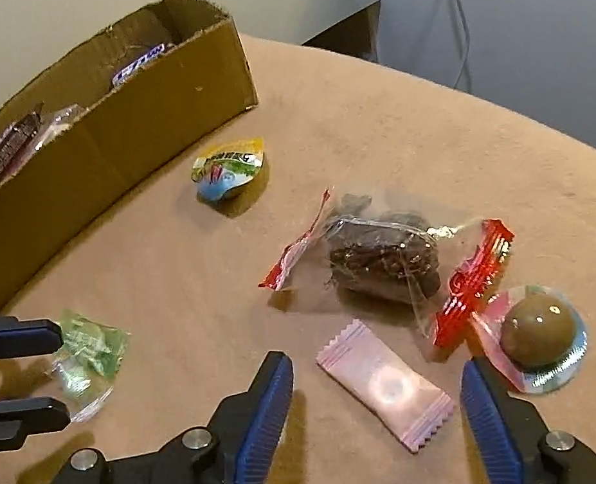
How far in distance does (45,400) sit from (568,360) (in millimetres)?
197

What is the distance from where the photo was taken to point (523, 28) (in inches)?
17.90

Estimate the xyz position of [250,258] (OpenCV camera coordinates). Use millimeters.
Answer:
(-21, 7, 176)

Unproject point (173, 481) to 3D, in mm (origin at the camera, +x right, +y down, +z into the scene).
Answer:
(-26, 45, 64)

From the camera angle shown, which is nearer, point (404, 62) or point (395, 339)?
point (395, 339)

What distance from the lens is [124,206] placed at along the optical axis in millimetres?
224

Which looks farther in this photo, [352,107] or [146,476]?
[352,107]

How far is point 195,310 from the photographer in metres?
0.17

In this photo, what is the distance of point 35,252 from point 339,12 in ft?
1.87

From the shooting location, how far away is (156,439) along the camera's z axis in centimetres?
13.9

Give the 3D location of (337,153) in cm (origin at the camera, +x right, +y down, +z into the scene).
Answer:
(2.0, -4.5, 19.9)

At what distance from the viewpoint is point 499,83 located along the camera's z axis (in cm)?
55.8

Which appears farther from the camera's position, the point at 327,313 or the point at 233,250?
the point at 233,250

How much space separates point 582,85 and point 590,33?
0.09 metres

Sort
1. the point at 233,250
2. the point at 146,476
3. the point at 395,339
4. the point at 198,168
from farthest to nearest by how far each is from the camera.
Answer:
the point at 198,168 > the point at 233,250 > the point at 395,339 > the point at 146,476

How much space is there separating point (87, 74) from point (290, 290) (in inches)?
11.63

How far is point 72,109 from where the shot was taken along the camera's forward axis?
0.23 m

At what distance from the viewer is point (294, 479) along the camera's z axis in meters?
0.12

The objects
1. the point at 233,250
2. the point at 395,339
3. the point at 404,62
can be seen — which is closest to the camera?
the point at 395,339

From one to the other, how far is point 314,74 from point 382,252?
0.559 feet

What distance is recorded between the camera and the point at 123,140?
0.20 metres

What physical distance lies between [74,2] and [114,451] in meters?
0.40

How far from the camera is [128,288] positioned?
186 millimetres
